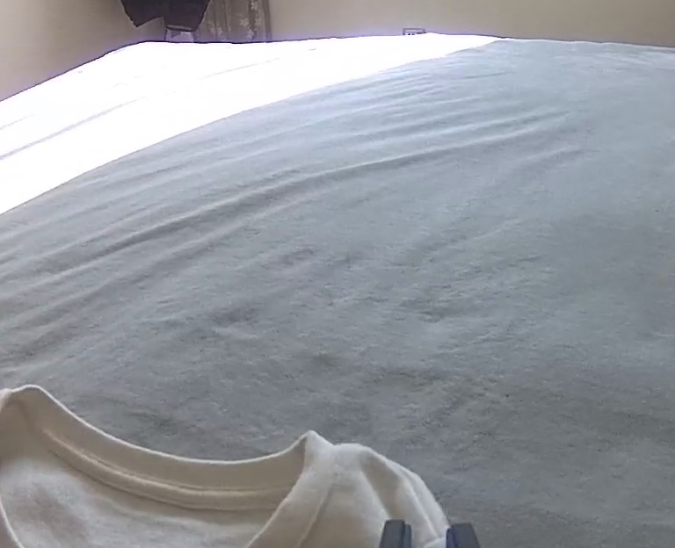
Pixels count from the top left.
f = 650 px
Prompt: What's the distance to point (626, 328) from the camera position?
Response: Point (626, 328) sits about 28.6 centimeters away.

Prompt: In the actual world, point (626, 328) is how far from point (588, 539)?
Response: It's about 13.1 centimeters.

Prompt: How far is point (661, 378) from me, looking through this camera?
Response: It's roughly 25.1 centimeters from the lens.

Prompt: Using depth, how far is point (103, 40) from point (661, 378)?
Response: 246.5 centimeters

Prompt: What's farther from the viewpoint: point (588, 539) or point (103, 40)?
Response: The farther one is point (103, 40).

